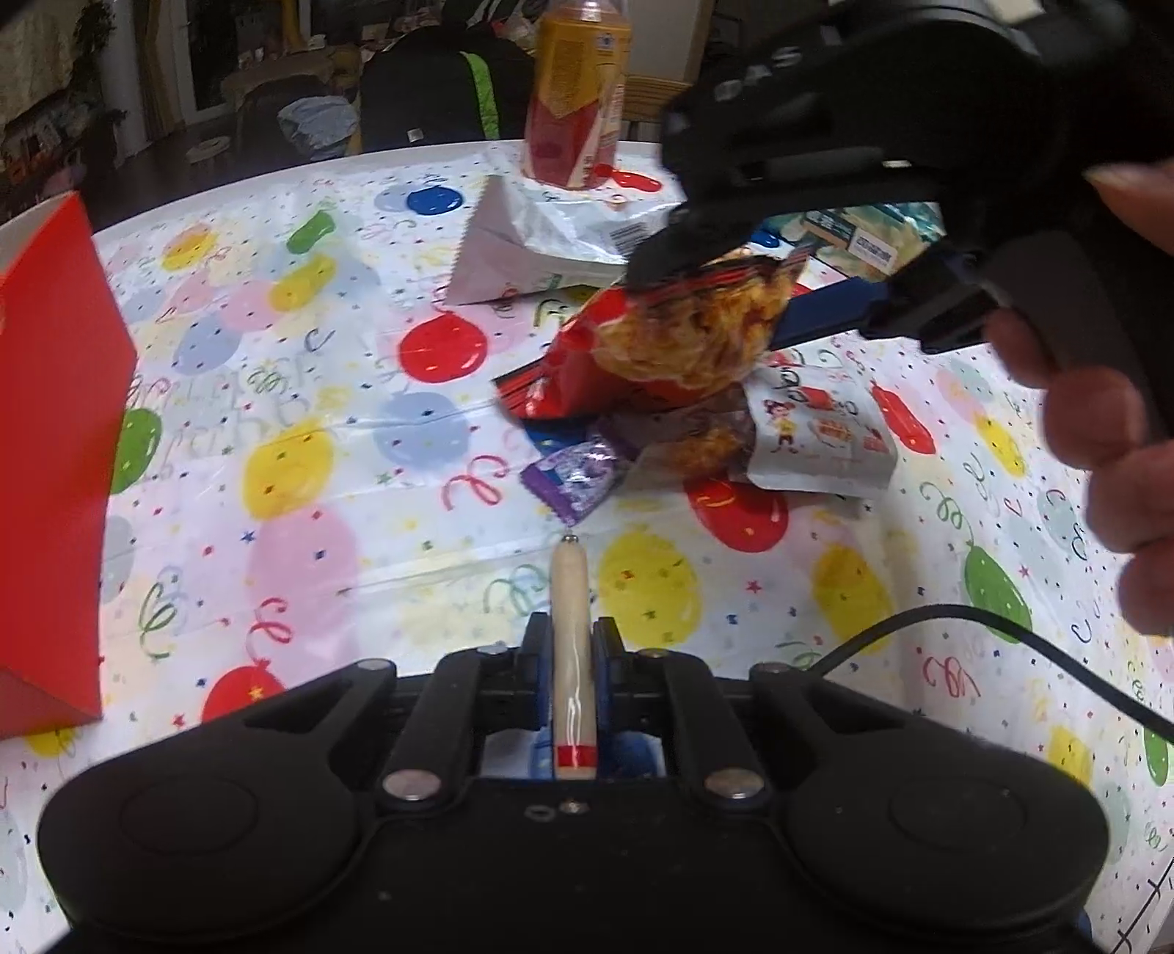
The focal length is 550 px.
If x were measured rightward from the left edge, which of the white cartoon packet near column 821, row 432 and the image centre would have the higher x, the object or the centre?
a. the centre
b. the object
b
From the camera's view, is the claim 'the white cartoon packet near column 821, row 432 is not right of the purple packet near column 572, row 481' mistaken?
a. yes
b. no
a
